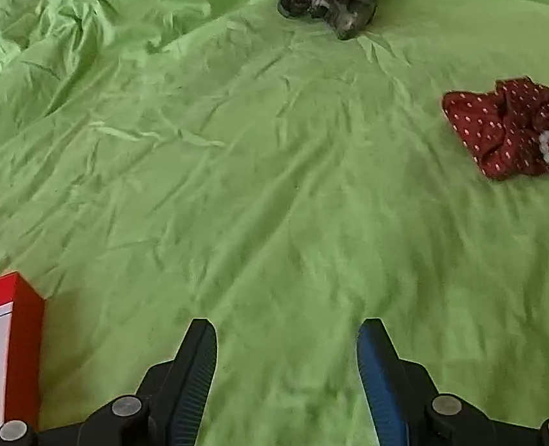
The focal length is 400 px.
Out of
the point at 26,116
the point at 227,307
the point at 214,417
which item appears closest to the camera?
the point at 214,417

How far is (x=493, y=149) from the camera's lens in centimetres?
19.4

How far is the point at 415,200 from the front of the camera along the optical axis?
0.198 metres

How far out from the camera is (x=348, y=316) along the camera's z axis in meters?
0.169

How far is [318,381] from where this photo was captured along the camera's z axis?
15.4cm

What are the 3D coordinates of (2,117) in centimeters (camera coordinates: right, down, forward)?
(-32.8, -12.7, 38.3)

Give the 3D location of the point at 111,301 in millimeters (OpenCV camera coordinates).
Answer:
(-92, 44, 207)

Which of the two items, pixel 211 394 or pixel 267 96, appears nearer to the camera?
pixel 211 394

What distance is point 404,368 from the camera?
0.091m

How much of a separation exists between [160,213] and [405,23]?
0.287 meters

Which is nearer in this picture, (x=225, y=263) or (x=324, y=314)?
(x=324, y=314)

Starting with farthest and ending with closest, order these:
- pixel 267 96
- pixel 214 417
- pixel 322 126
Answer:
pixel 267 96 → pixel 322 126 → pixel 214 417

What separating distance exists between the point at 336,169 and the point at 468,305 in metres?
0.109

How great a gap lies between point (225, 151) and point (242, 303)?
0.389 ft

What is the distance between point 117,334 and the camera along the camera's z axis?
0.192 m

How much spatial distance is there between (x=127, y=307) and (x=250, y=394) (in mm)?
86

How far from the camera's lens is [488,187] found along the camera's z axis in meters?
0.196

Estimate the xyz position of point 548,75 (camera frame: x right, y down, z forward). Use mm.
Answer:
(217, -119, 245)

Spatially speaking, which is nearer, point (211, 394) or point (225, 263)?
point (211, 394)

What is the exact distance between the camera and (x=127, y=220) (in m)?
0.247

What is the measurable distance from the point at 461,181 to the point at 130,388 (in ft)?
0.666

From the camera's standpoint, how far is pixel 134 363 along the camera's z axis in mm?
178

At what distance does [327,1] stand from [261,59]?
81mm
